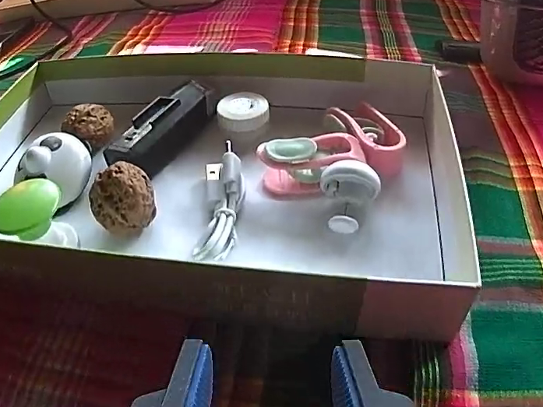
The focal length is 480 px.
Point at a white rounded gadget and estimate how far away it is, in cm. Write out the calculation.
Position in the image: (350, 181)
Edges: (350, 159), (350, 234)
Size in the image = 234 - 159 = 75 px
Physical size: about 3.1 cm
Distance = focal length * physical size / size in the image = 480 * 3.1 / 75 = 19.8 cm
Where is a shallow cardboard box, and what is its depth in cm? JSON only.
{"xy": [324, 283], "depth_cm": 14.9}
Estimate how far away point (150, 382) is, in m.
0.162
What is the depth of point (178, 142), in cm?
24.0
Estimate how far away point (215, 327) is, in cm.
17.6
